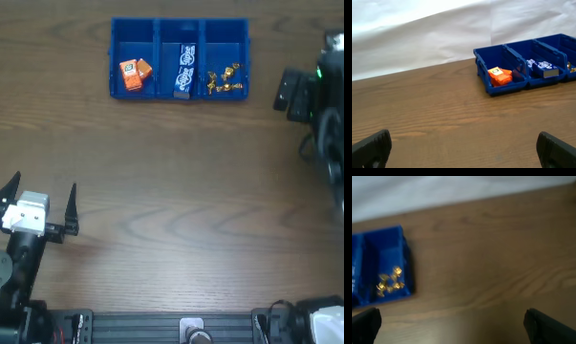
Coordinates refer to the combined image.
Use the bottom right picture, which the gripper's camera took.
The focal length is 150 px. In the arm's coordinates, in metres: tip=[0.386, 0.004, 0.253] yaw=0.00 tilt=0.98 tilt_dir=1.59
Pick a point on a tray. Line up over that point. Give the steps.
Tray: at (381, 251)
Going straight down, the gripper lands at: (458, 331)
Error right in the picture ≈ -0.217 m
Error up in the picture ≈ 0.198 m
Picture right, in the arm's axes = (cos(yaw), sin(yaw)) = (cos(0.00), sin(0.00)) = (1.000, 0.000)
Picture up, in the arm's axes = (-sin(yaw), cos(yaw)) = (0.000, 1.000)
Move = error right × picture right + error up × picture up = -0.217 × (1.000, 0.000) + 0.198 × (0.000, 1.000) = (-0.217, 0.198) m
Target = tip + move = (0.386, 0.004) + (-0.217, 0.198) = (0.169, 0.202) m
Distance to move = √((-0.217)² + 0.198²) = 0.294 m
Lined up to begin with (within 0.02 m)? 0.294 ≥ 0.02, so no
